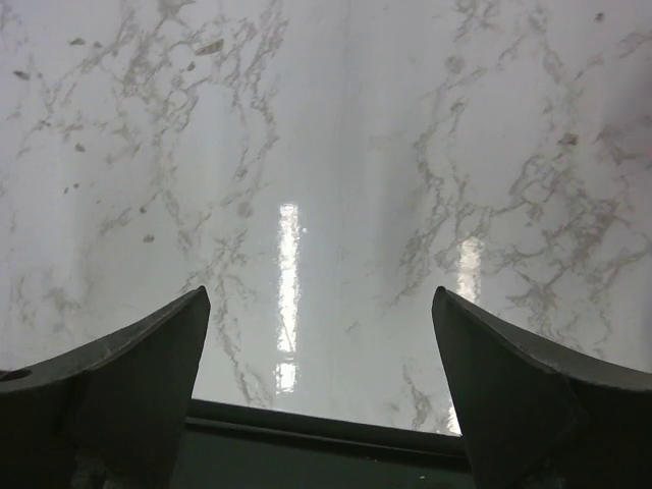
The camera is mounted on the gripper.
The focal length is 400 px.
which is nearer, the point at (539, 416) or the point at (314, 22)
The point at (539, 416).
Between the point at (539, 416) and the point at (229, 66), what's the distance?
~32.3 cm.
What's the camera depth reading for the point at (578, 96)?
~27.4 cm.
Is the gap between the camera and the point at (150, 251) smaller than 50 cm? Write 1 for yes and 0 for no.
1
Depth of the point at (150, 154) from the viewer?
~34.0 cm.
